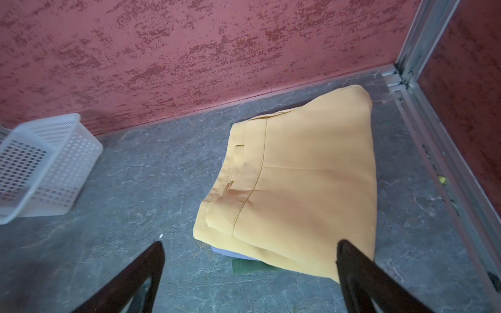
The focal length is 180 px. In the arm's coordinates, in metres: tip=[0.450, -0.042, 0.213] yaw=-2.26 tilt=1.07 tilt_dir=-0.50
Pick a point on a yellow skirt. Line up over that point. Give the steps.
Yellow skirt: at (291, 199)
Where the gripper would land: (286, 265)
Gap right in the picture ≈ 0.015 m
Gap up in the picture ≈ 0.065 m
Picture right, in the arm's axes = (cos(yaw), sin(yaw)) = (cos(-2.26), sin(-2.26)) = (-0.636, -0.772)
Picture up, in the arm's axes = (-sin(yaw), cos(yaw)) = (0.772, -0.636)
Move = gap right · picture right + gap up · picture up = 0.015 · (-0.636, -0.772) + 0.065 · (0.772, -0.636) = (0.041, -0.053) m
Target = tip + move = (0.450, -0.042) + (0.041, -0.053) = (0.491, -0.095) m
Length of the move = √(0.041² + (-0.053)²) = 0.067 m
Lined up to begin with (within 0.02 m)? 0.067 ≥ 0.02, so no
